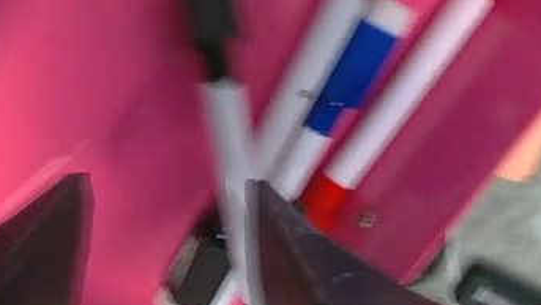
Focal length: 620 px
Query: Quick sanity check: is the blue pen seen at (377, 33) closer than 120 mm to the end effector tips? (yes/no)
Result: Yes
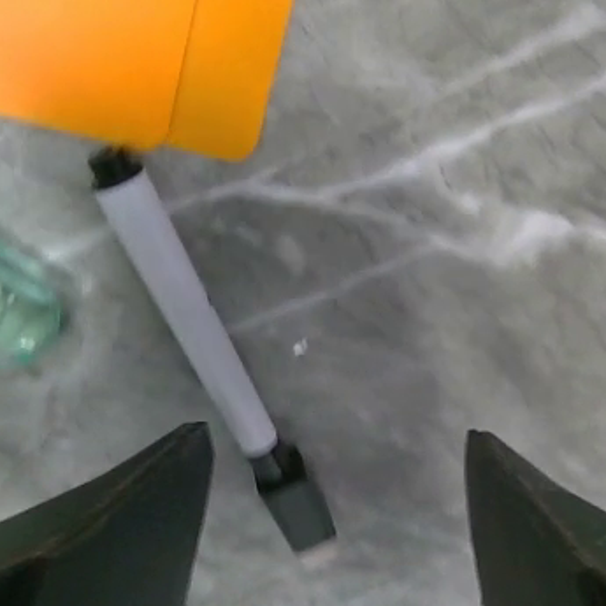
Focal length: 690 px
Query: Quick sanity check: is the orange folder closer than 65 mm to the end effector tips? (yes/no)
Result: No
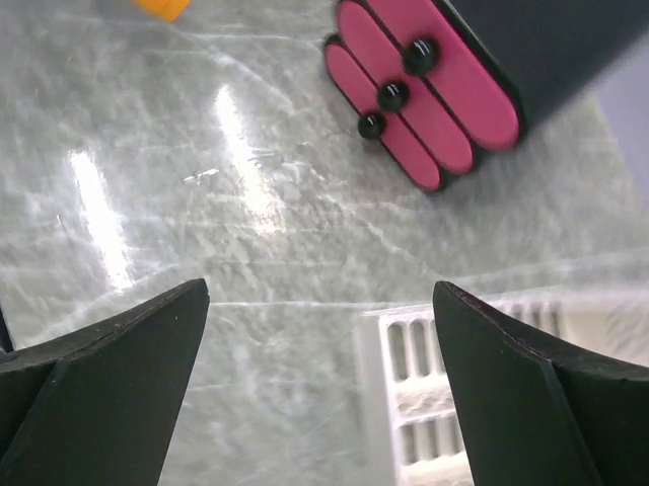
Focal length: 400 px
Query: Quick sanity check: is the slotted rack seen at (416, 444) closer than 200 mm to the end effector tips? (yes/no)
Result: No
